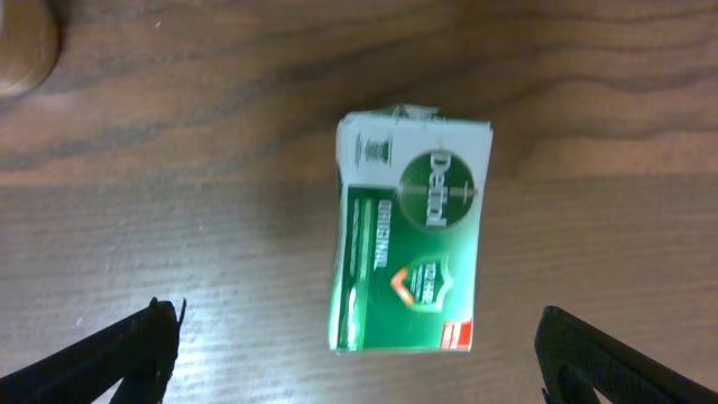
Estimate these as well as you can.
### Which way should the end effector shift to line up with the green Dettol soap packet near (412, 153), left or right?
Should be right.

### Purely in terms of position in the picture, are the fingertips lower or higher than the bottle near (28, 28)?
In the picture, the fingertips appear lower than the bottle near (28, 28).

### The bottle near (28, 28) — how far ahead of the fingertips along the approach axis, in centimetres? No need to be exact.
Around 6 centimetres to go.

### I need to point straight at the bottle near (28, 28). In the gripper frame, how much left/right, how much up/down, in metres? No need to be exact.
The gripper should go 0.11 metres to the left and 0.07 metres up.

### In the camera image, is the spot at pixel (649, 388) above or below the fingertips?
The spot at pixel (649, 388) appears below the fingertips in the camera image.

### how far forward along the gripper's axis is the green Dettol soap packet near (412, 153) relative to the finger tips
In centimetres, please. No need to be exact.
5 centimetres along the approach axis.

